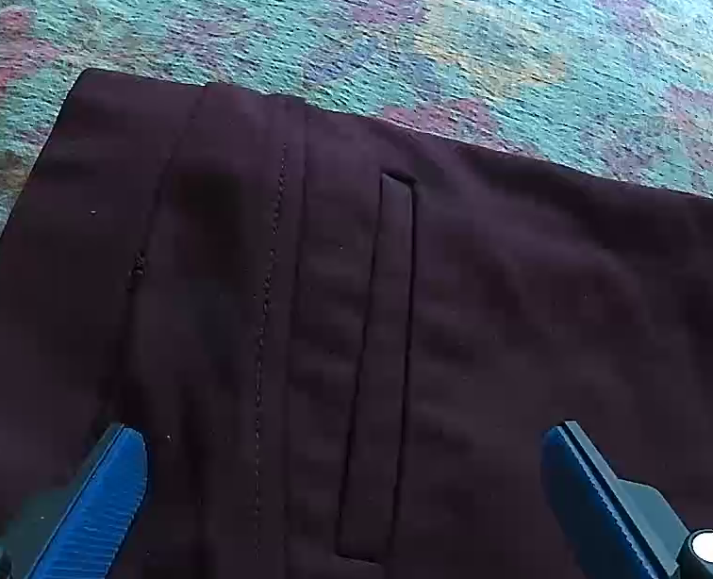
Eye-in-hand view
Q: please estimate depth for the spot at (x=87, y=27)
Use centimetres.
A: Looks like 19 centimetres.
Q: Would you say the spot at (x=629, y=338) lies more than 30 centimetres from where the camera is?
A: no
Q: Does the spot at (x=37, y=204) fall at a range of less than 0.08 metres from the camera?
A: no
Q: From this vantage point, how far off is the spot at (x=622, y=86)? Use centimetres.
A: That's 26 centimetres.
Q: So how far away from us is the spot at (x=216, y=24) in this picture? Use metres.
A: The spot at (x=216, y=24) sits about 0.21 metres away.
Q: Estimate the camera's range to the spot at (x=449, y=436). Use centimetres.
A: Close to 14 centimetres.
